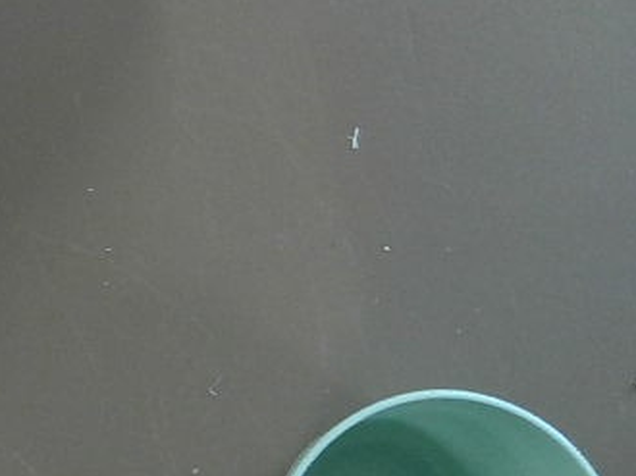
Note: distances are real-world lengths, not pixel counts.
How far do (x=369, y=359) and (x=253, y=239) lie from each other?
0.05 m

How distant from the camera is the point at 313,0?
0.960 feet

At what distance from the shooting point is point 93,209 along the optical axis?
0.891ft

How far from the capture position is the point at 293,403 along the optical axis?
0.880 feet

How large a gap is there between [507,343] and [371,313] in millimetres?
43

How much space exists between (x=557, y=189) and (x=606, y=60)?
0.05 meters

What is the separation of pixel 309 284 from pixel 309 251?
0.01 meters

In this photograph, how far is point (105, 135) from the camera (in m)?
0.28

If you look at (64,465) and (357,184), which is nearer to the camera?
(64,465)

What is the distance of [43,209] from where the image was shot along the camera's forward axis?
0.885 feet

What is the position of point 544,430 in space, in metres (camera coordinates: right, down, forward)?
(0.049, 0.042, 0.199)

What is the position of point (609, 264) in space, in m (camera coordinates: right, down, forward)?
(0.090, 0.008, 0.288)

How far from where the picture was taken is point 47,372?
26.1 centimetres

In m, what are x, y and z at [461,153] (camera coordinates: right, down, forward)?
(0.045, -0.027, 0.289)

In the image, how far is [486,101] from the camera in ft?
0.96

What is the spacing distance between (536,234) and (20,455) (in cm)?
17.1

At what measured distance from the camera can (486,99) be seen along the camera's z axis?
0.29 meters

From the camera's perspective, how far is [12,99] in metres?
0.28

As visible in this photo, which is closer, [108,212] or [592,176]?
[108,212]

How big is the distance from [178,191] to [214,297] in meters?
0.04

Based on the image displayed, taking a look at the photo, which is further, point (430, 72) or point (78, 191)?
point (430, 72)
